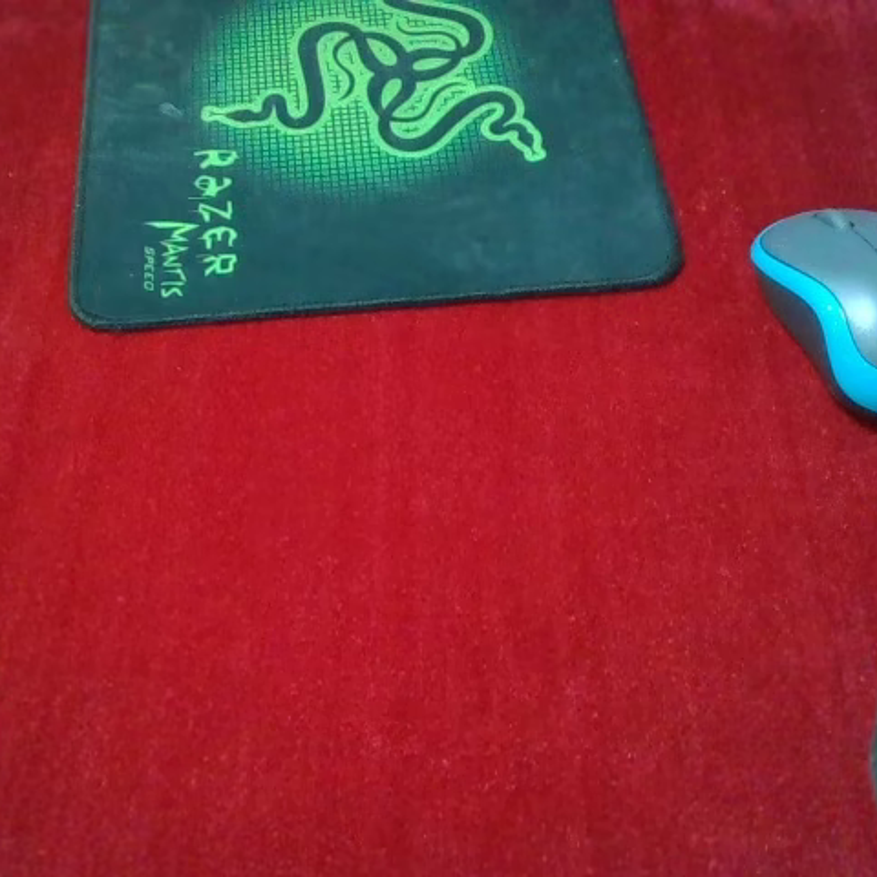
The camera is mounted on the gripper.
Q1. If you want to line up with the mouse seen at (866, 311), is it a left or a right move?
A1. Right!

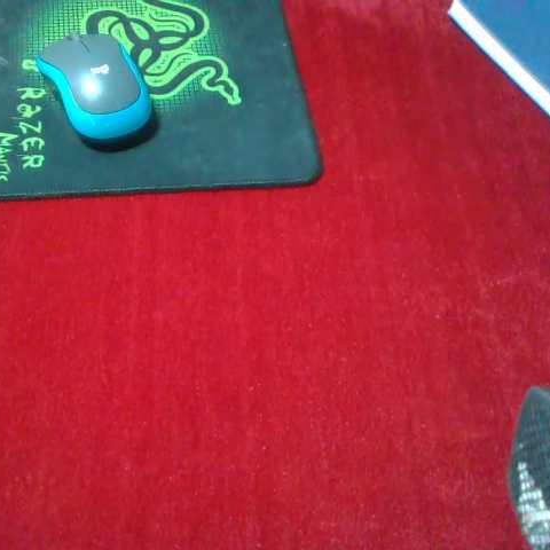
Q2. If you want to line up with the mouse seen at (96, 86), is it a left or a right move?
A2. Left!

